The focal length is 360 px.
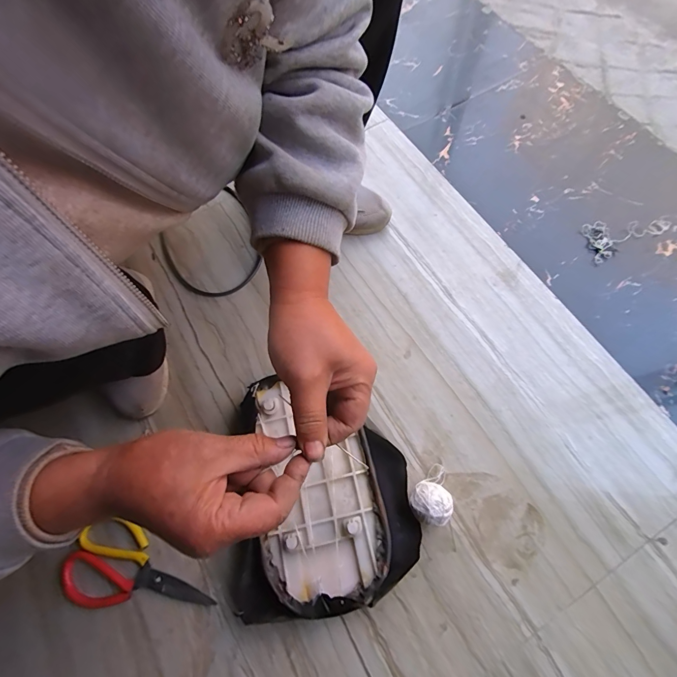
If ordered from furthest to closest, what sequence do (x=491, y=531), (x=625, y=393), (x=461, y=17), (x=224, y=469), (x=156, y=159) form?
(x=461, y=17) → (x=625, y=393) → (x=491, y=531) → (x=224, y=469) → (x=156, y=159)

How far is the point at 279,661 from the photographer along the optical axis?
1.409 feet

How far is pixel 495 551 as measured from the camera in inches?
18.01

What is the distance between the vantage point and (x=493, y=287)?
22.89 inches

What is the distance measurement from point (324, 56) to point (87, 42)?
144 millimetres

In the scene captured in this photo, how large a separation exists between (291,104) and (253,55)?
4.1cm

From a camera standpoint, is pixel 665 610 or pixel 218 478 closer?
pixel 218 478

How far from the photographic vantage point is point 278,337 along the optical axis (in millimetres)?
243

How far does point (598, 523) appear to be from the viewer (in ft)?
1.53

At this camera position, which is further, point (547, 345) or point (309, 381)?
point (547, 345)

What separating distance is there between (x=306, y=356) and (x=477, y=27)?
95.3cm

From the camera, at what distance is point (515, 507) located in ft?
1.55

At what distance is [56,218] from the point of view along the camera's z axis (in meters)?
0.16

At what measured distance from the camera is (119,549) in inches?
18.68

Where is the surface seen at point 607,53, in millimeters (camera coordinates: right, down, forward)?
(625, -663, 827)

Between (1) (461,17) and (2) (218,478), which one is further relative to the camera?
(1) (461,17)

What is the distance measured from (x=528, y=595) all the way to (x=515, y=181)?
0.64 meters

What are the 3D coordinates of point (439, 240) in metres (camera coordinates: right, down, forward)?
(0.174, -0.170, 0.615)

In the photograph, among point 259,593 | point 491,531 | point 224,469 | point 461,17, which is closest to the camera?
point 224,469

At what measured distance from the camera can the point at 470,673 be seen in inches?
16.46

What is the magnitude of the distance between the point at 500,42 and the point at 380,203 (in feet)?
1.71

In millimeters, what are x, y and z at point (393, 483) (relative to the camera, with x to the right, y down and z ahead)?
(75, 196, 480)

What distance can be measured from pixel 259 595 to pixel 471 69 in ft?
3.28
